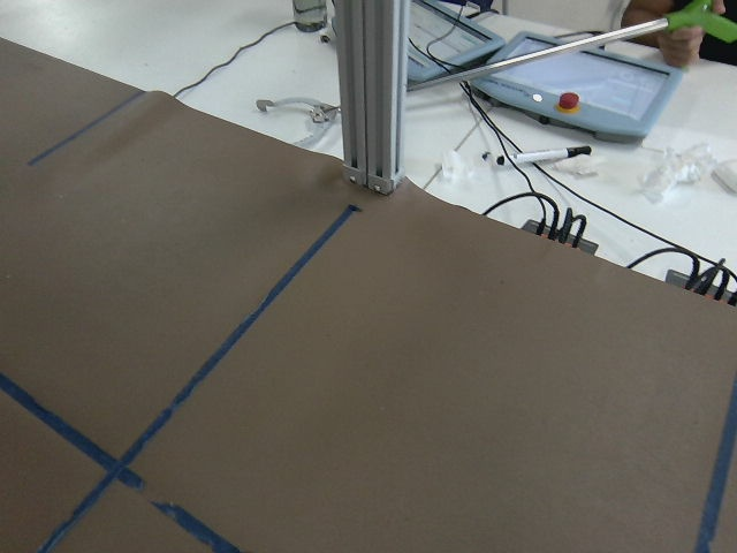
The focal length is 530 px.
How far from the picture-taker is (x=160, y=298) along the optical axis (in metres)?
0.520

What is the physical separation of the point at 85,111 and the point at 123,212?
23.9 cm

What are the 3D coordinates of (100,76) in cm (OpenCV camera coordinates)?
(-40.4, -29.7, 79.8)

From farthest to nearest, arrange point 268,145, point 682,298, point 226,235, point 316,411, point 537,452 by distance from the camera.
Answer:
point 268,145 → point 226,235 → point 682,298 → point 316,411 → point 537,452

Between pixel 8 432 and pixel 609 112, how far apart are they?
0.861m

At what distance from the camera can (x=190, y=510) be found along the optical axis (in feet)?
1.280

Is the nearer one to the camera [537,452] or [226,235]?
[537,452]

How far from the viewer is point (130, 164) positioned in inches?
25.91

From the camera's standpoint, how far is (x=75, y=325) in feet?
1.647

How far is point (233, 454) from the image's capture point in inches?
16.41

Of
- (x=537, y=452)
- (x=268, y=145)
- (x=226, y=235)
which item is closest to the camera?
(x=537, y=452)

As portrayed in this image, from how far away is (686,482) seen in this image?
39.2 cm

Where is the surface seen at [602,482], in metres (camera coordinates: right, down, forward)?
(0.173, 0.154, 0.395)

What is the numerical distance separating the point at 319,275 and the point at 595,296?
266 mm

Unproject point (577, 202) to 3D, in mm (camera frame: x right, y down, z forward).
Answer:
(285, -100, 733)

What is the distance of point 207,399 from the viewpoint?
0.448 meters

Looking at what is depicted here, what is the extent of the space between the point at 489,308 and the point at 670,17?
0.719 metres

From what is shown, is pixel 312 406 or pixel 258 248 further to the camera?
pixel 258 248

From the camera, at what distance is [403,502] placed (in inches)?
15.33

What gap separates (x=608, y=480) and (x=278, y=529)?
0.803 feet

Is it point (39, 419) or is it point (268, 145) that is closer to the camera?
point (39, 419)

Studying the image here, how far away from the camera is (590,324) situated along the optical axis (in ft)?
1.589

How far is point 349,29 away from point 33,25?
3.431 ft
